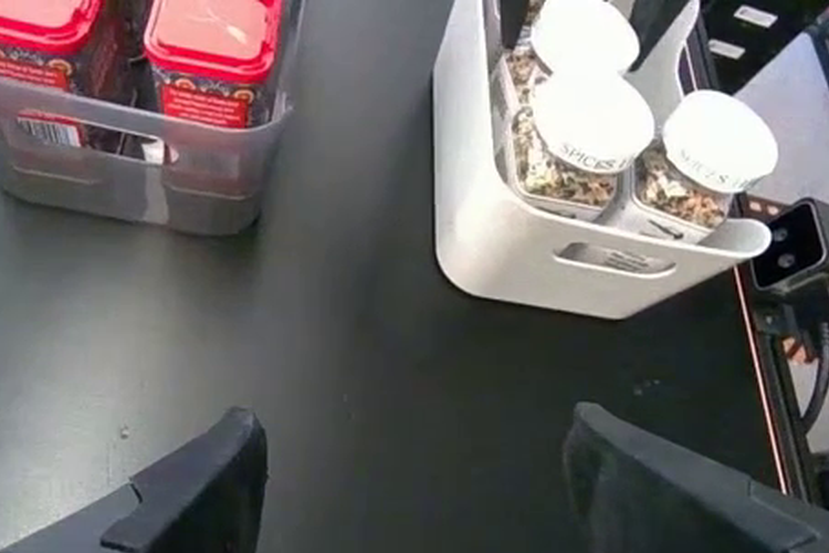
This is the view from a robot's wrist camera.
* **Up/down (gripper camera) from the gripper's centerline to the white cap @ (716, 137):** Up
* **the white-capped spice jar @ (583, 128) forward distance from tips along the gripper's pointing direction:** 14 cm
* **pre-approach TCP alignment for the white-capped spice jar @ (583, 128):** 7 cm right / 5 cm up
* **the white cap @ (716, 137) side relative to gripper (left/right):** Right
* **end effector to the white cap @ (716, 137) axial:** 15 cm
